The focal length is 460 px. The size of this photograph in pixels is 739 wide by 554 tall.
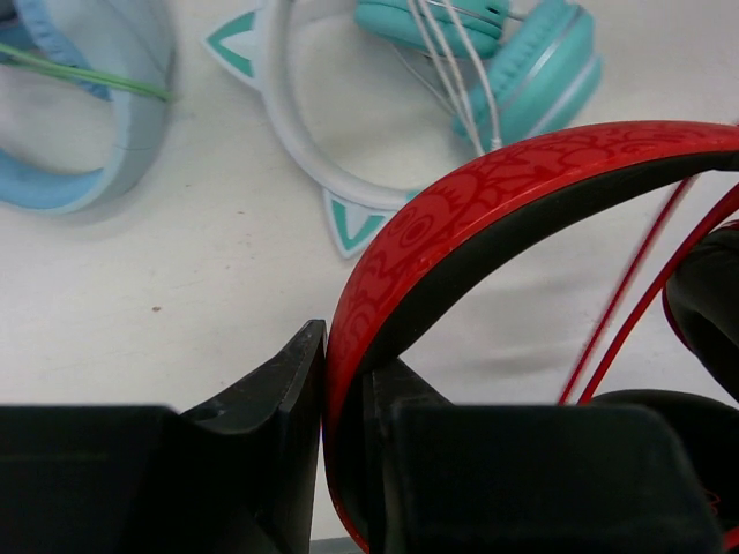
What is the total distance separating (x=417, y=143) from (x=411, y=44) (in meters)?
0.070

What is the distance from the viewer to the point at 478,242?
92 millimetres

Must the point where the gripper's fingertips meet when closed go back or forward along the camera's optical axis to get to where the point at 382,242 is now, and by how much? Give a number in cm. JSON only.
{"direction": "back", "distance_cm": 4.1}

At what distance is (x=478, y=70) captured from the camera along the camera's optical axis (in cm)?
23.0

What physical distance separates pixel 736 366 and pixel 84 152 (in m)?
0.419

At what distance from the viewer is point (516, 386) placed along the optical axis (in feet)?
1.053

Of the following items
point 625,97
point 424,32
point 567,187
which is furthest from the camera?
point 625,97

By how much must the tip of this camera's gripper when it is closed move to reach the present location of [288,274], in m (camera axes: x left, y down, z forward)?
(0.049, -0.022, 0.191)

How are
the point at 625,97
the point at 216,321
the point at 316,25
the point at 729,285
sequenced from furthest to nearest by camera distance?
the point at 216,321, the point at 316,25, the point at 625,97, the point at 729,285

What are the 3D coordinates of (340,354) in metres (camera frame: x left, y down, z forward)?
(0.005, 0.017, 0.102)

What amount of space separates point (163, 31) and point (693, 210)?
1.222ft

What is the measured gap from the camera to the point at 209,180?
1.125 feet

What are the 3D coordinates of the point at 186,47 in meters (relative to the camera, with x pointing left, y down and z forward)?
(0.130, -0.174, 0.335)

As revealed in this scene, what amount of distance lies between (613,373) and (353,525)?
259mm

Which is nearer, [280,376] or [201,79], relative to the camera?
[280,376]

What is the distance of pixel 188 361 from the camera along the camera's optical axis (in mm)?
362

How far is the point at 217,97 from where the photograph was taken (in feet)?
1.100

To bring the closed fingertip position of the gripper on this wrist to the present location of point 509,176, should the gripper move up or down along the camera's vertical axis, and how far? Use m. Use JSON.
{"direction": "up", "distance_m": 0.039}

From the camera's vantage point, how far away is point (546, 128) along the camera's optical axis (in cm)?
24.2

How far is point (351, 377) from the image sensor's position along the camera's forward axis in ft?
0.322

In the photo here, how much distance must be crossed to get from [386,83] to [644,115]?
171mm

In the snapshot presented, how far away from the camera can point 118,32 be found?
0.269 meters

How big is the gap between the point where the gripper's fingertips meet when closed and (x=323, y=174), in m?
0.176

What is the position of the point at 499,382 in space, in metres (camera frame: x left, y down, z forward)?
(-0.099, 0.072, 0.323)

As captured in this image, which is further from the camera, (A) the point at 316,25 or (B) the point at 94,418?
(A) the point at 316,25

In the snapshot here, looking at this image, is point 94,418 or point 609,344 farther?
point 609,344

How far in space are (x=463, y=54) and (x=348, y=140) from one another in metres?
0.104
